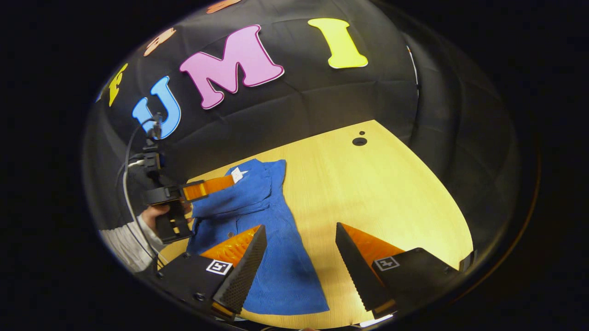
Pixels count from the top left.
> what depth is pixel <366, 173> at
364 millimetres
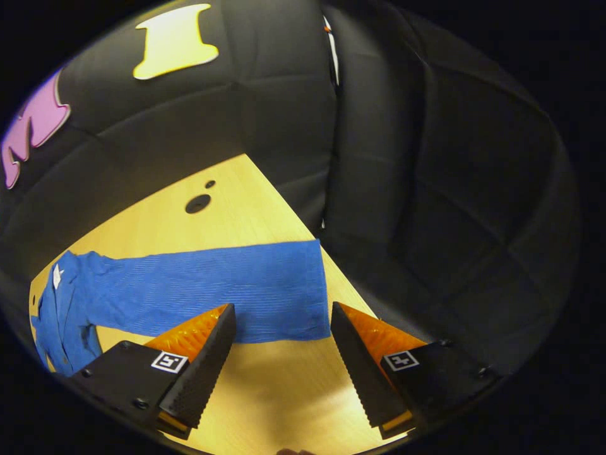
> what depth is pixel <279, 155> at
489 millimetres
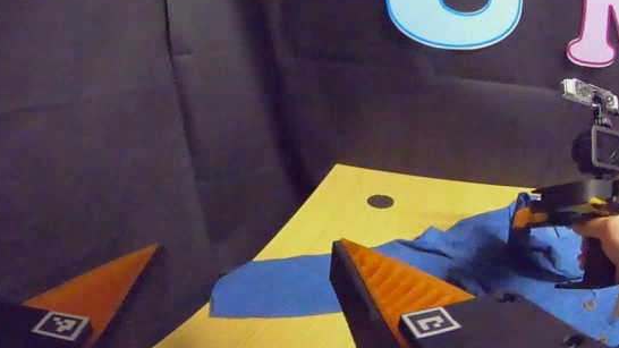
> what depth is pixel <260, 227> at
1041 millimetres
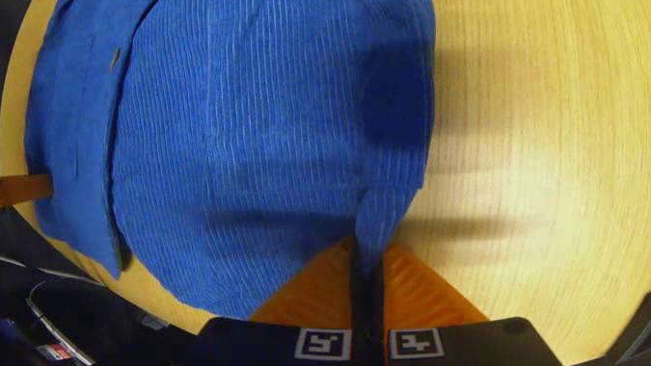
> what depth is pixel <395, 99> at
117 millimetres
